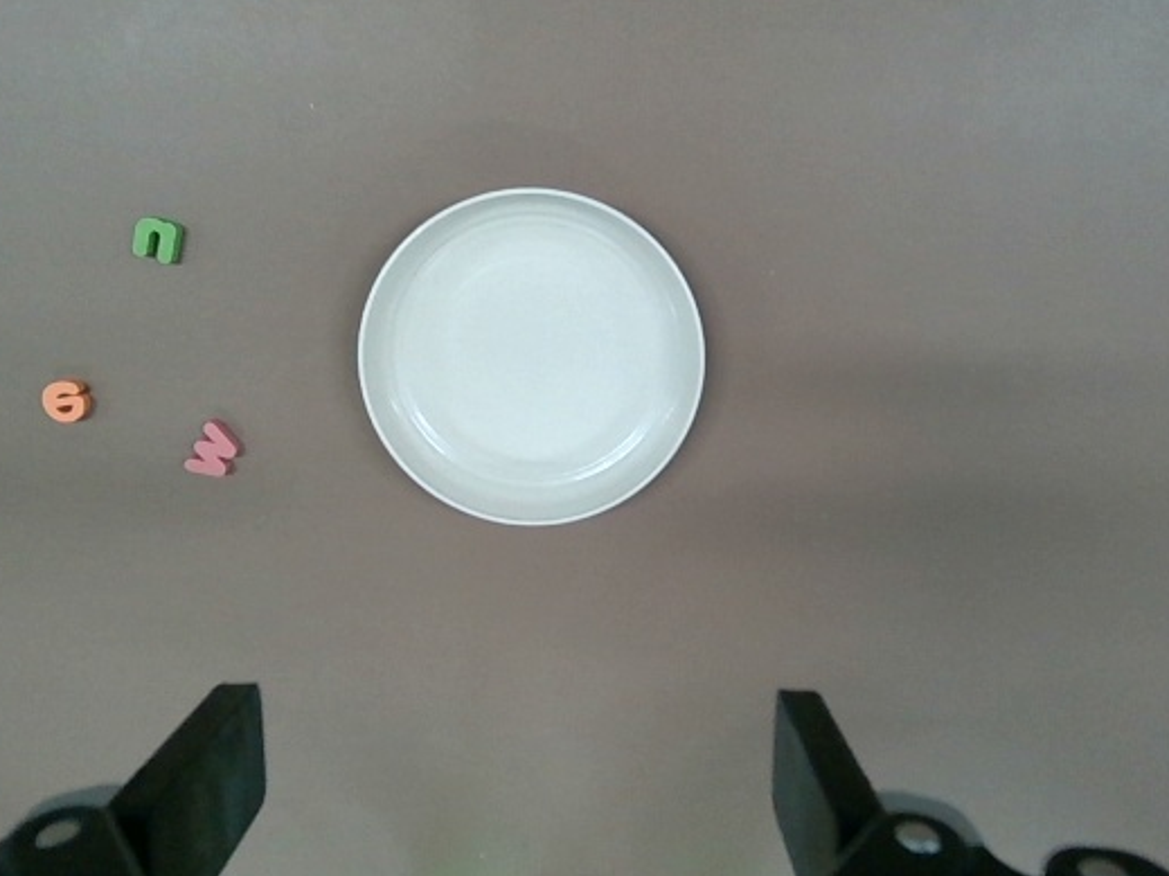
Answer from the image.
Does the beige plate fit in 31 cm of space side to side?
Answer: Yes.
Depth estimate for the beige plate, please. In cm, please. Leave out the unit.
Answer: 51.9
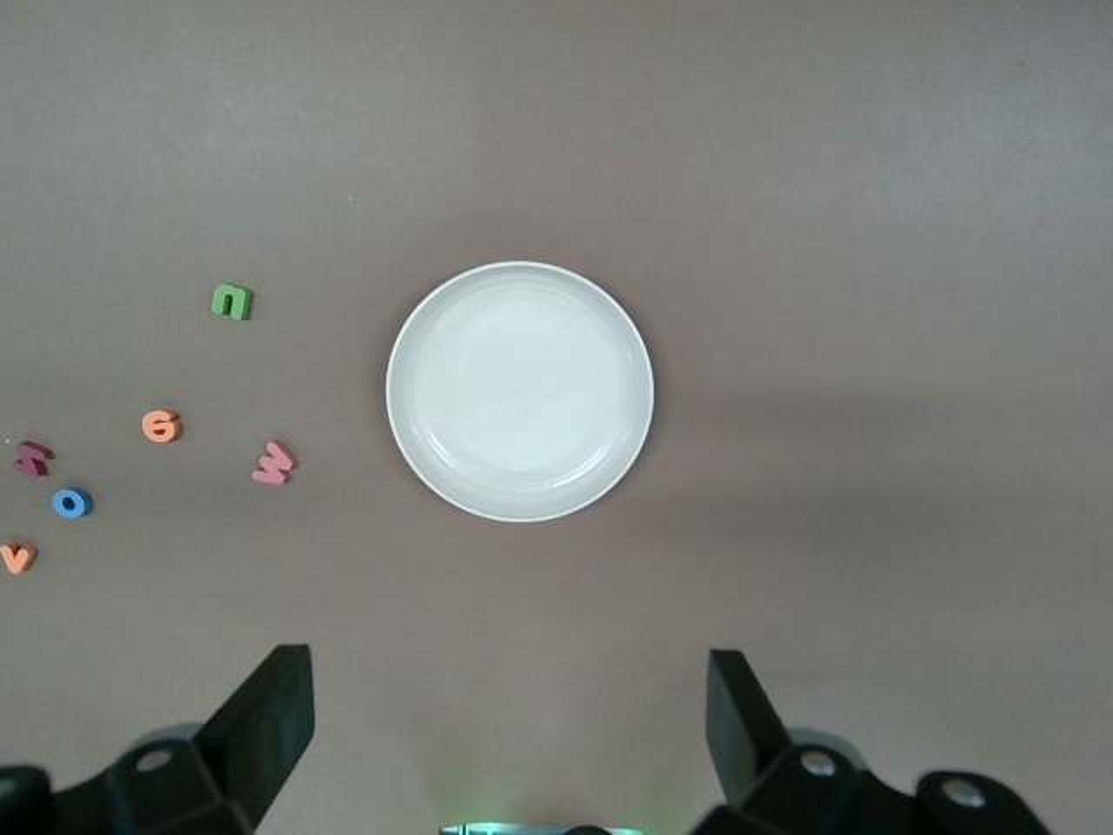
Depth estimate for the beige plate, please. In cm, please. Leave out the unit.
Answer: 51.9
